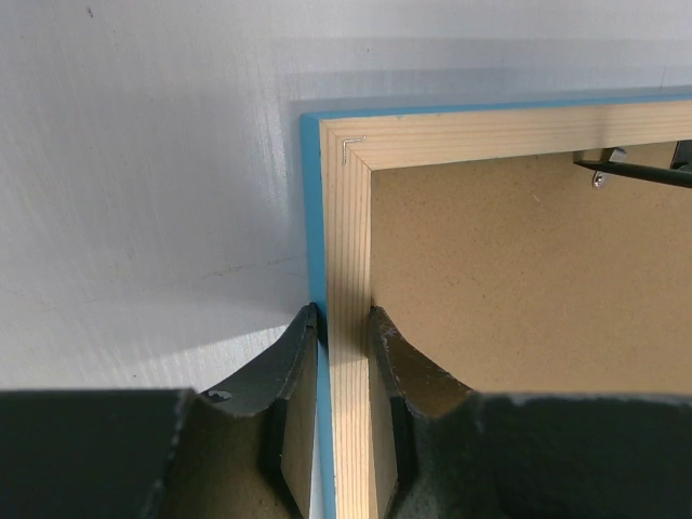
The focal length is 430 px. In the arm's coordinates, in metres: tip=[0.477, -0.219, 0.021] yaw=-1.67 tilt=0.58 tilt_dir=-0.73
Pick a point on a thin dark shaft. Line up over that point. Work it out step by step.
Thin dark shaft: at (674, 177)
Going straight down, the gripper lands at: (343, 315)
Offset right in the image ≈ 0.095 m
Offset up in the image ≈ 0.049 m
Image right, in the arm's axes = (cos(yaw), sin(yaw)) = (cos(-1.67), sin(-1.67)) = (-0.099, -0.995)
Image up, in the arm's axes = (-sin(yaw), cos(yaw)) = (0.995, -0.099)
Move = offset right × image right + offset up × image up = 0.095 × (-0.099, -0.995) + 0.049 × (0.995, -0.099) = (0.039, -0.099) m
Target = tip + move = (0.477, -0.219) + (0.039, -0.099) = (0.516, -0.318) m
Length of the move = √(0.039² + (-0.099)²) = 0.106 m
Lined up already (within 0.02 m)? 0.106 ≥ 0.02, so no
